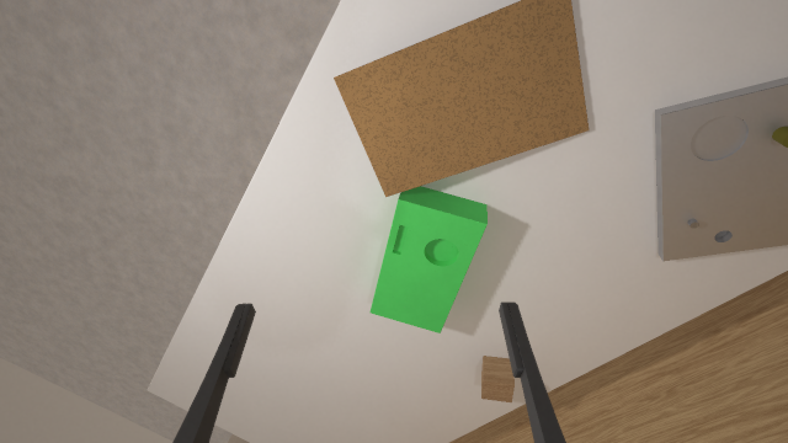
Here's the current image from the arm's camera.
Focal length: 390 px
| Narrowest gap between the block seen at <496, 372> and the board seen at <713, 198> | 10.0 in |
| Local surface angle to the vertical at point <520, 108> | 81° |
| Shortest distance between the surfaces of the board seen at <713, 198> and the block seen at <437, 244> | 6.7 in |
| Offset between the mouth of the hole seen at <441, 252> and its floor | 0.4 in |
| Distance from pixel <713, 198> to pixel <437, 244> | 11.0 in |
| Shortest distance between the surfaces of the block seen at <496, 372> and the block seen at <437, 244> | 4.2 in |
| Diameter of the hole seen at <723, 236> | 0.6 in |
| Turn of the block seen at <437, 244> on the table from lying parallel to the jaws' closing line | 77° |
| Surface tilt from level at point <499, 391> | 0° |
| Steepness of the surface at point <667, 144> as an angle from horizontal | 2° |
